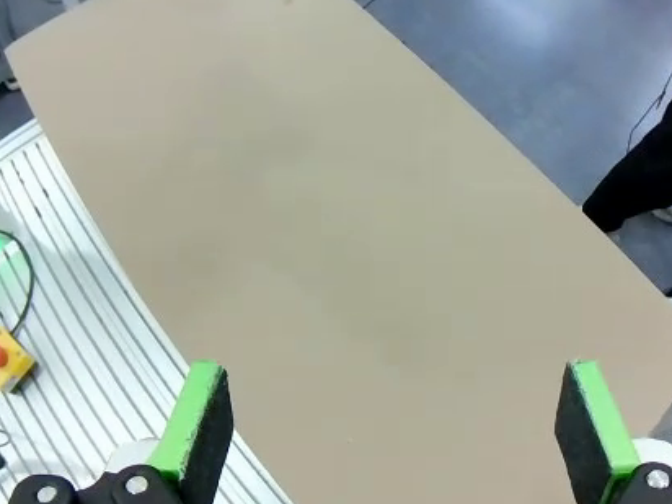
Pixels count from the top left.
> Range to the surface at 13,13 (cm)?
218.9
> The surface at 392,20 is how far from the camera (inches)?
89.0
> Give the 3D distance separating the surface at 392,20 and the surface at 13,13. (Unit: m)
1.658
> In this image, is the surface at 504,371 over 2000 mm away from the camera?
no
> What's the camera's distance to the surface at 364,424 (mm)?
721
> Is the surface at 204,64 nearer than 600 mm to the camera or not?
no
